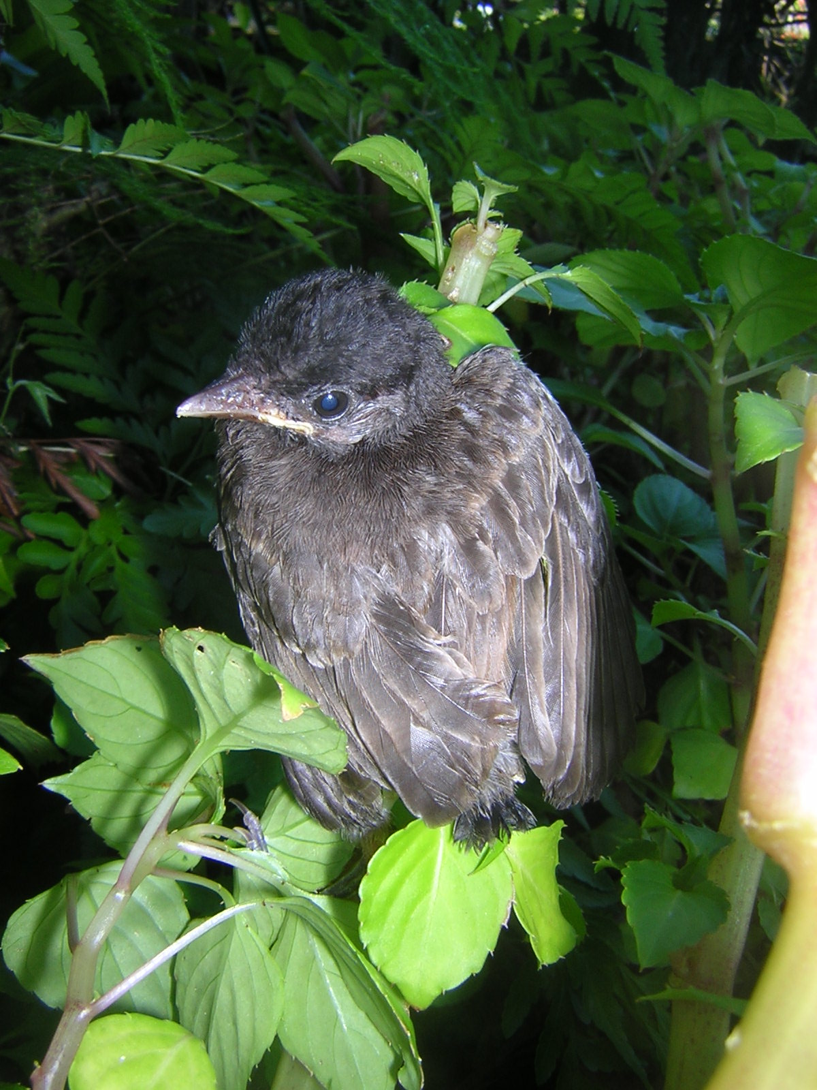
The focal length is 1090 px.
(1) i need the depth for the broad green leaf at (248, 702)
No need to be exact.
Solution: It's roughly 153 mm from the lens.
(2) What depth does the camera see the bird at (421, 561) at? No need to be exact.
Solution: I'd say 196 mm.
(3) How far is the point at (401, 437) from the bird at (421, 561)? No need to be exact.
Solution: roughly 30 mm
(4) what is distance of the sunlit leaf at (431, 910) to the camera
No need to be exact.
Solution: Depth: 177 mm.
